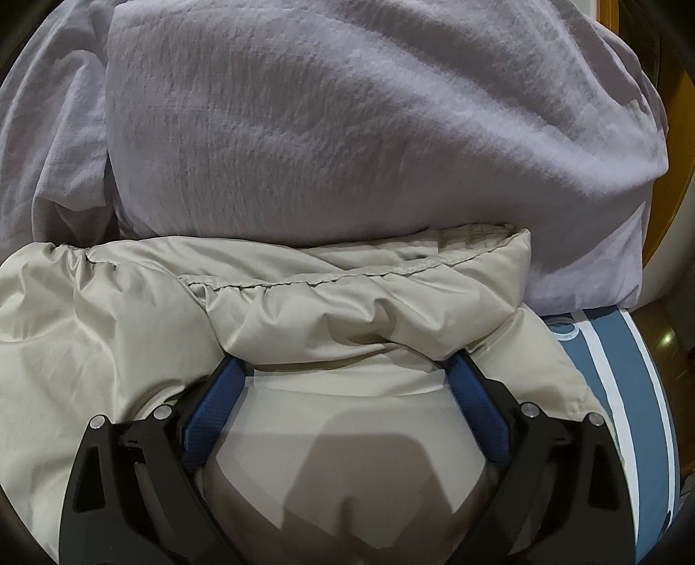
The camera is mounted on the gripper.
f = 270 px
[request] what is the distance from camera to point [402, 354] minus the distance to point [149, 460]
A. 6.6 centimetres
B. 10.7 centimetres
C. 17.2 centimetres
[reply] A
[request] Where along the depth axis is point [259, 370], counting from the camera?
A. 11.4 centimetres
B. 19.3 centimetres
C. 6.7 centimetres
D. 3.9 centimetres
[reply] A
